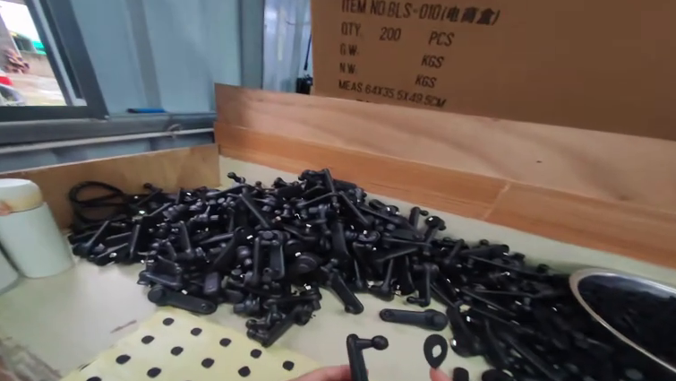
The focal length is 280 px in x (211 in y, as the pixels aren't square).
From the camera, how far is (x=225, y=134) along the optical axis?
76.5 centimetres

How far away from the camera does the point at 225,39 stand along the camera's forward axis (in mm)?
845

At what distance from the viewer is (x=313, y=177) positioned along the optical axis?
52.9cm

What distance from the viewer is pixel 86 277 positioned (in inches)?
15.82

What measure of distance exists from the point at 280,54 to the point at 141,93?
0.48 m

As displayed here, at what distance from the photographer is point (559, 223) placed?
1.755ft

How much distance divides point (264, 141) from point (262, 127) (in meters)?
0.04

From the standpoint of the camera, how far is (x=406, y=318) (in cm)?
38.0

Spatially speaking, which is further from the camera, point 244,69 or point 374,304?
point 244,69

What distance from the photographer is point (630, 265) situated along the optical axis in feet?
1.72

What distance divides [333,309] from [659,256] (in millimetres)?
585

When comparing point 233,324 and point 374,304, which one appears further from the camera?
point 374,304

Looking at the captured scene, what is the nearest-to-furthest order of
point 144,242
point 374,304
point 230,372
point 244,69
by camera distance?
point 230,372 → point 374,304 → point 144,242 → point 244,69

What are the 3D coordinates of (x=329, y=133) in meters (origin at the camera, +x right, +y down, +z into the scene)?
(-0.022, -0.159, 0.636)

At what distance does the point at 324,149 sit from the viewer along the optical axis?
65.3cm

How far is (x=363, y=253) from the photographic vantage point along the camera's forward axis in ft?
1.51

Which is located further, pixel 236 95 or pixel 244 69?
pixel 244 69

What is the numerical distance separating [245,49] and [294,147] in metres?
0.50

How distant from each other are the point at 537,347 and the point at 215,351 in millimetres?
426

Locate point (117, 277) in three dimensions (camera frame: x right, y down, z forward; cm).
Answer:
(-35.5, 18.4, 40.8)

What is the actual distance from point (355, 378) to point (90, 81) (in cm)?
77.8

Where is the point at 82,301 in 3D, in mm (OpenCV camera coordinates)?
(-372, 212, 360)

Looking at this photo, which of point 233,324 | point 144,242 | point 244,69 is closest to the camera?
point 233,324
